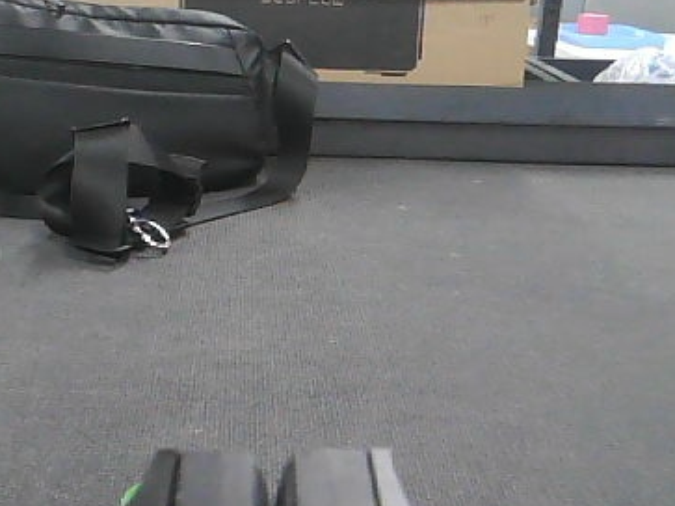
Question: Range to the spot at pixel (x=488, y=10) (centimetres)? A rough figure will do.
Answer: Depth: 91 centimetres.

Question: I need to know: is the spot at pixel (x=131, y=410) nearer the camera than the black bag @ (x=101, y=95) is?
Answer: yes

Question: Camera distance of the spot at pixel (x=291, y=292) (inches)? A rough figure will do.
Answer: Looks like 23 inches.

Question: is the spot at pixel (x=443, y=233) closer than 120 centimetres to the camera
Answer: yes

